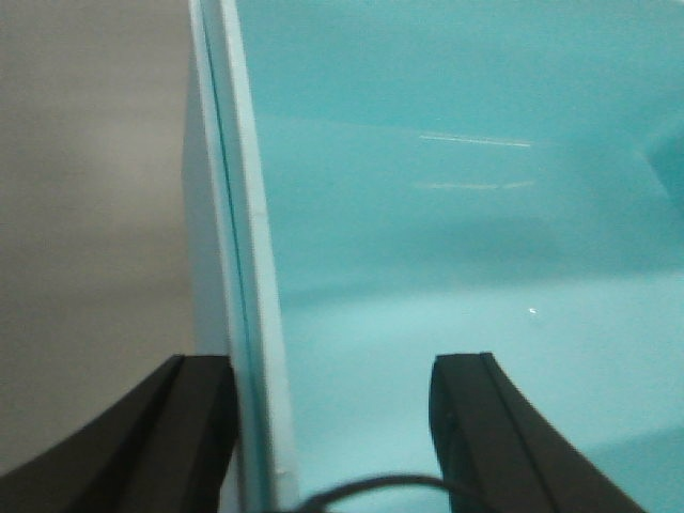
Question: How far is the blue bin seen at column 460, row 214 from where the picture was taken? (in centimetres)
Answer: 26.6 cm from the camera.

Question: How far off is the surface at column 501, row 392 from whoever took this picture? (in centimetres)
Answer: The depth is 9.1 cm.

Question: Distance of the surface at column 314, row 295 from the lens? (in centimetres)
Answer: Roughly 23.2 cm from the viewpoint.

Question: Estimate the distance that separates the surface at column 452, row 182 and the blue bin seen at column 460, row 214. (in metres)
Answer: They're about 0.017 m apart.

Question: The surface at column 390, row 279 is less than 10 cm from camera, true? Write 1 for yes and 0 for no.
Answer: 0

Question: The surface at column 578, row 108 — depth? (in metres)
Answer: About 0.288 m.

